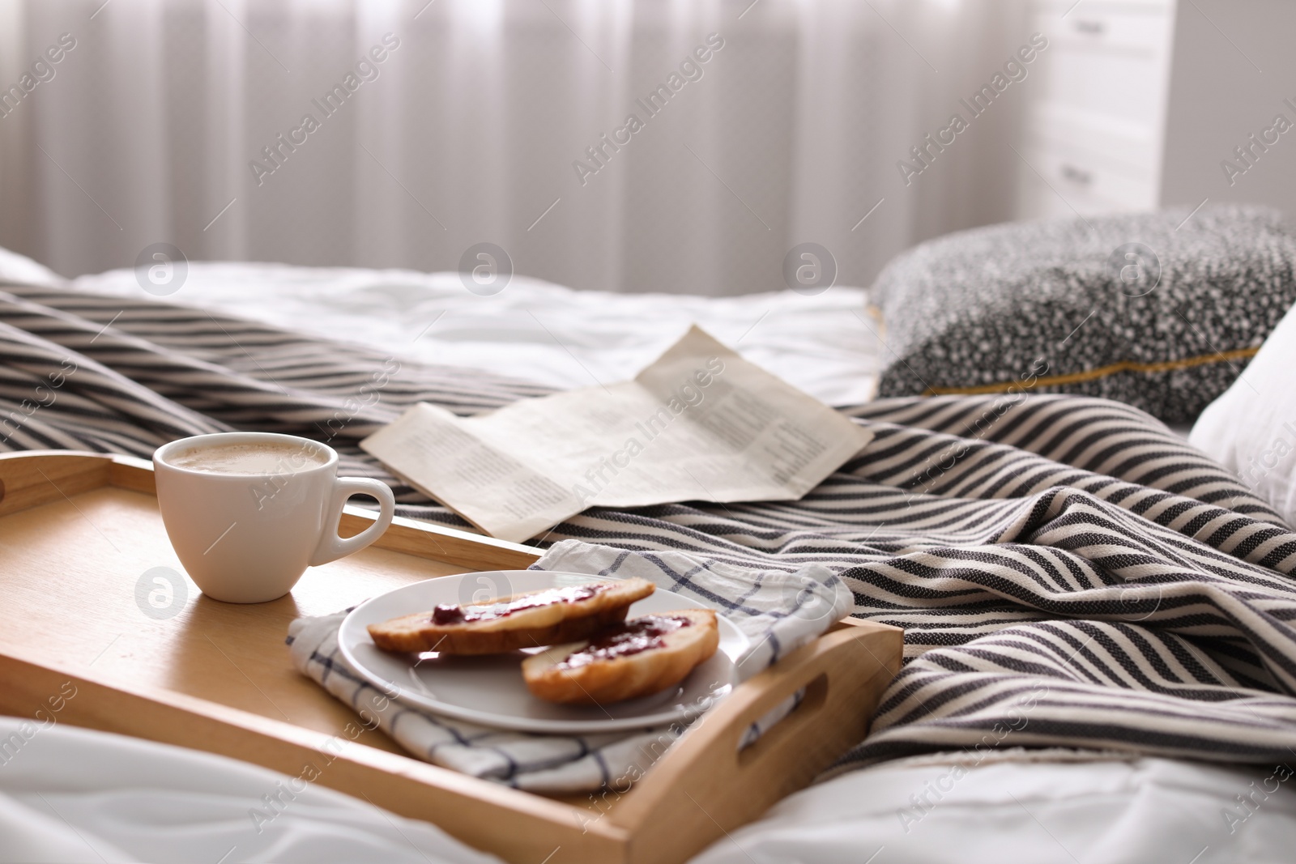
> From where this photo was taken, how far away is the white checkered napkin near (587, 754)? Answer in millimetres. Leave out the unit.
780
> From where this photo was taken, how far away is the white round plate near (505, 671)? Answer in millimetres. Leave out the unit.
848
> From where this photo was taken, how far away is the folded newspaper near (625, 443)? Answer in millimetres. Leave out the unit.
1311
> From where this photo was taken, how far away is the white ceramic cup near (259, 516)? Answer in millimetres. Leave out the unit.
929
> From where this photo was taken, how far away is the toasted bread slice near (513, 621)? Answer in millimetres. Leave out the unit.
833
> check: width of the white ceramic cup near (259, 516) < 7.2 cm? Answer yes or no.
no
